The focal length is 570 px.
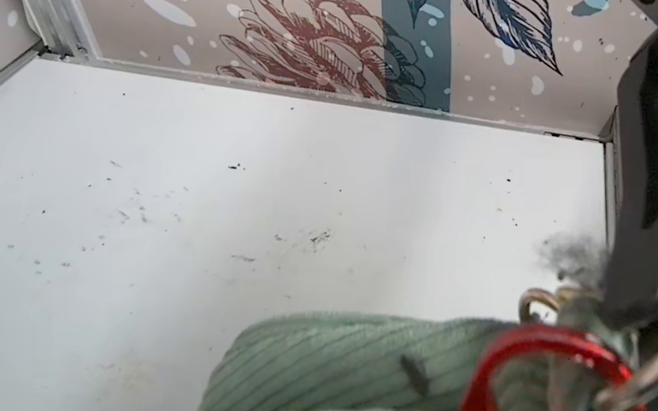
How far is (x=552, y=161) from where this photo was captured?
616mm

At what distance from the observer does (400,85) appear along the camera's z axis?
76.3 cm

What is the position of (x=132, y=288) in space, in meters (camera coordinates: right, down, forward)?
(-0.154, 0.061, 0.588)

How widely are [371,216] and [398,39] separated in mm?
234

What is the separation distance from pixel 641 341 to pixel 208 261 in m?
0.533

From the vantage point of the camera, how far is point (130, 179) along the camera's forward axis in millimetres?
676

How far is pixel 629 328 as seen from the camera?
0.269ft

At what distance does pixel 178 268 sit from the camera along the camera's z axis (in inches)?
23.38

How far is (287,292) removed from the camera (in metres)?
0.559

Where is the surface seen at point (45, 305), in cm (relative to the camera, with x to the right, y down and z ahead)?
(-21.6, 7.0, 59.0)

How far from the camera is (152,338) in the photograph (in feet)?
1.814

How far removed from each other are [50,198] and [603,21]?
1.944 ft

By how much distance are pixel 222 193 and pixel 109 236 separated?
0.098 metres

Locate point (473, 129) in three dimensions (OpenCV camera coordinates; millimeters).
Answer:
(170, -83, 665)

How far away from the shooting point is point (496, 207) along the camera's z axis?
585mm

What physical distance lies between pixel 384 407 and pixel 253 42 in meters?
0.719

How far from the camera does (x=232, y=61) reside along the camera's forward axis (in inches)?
32.92
